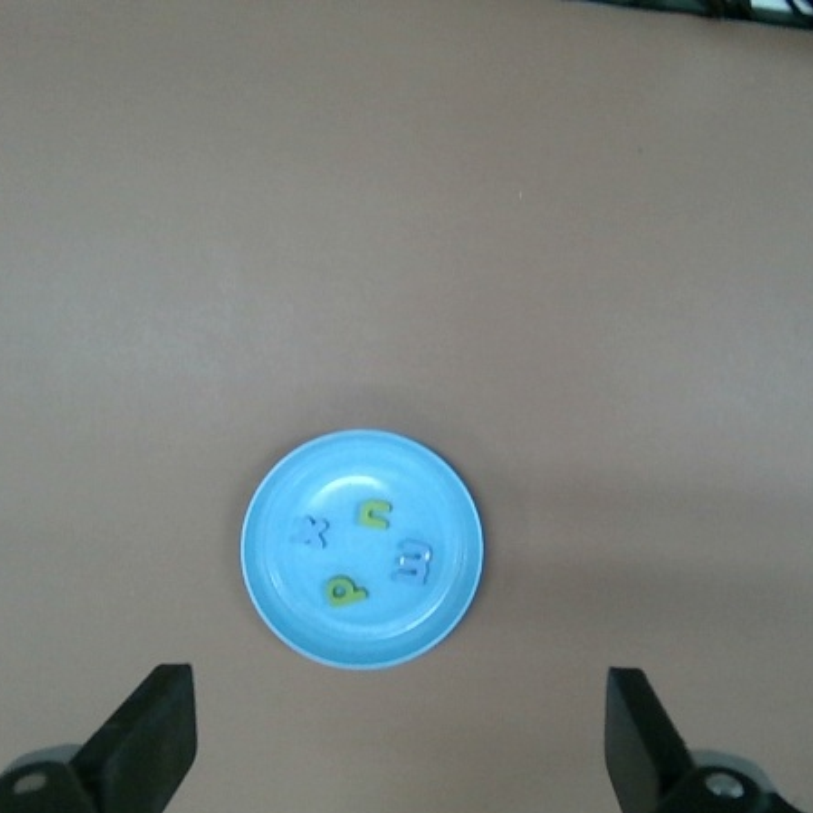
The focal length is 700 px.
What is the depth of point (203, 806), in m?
0.609
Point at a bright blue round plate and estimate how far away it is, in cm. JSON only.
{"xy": [363, 529], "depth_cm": 60.0}
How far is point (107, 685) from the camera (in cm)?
60.0
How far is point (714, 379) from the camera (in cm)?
61.5
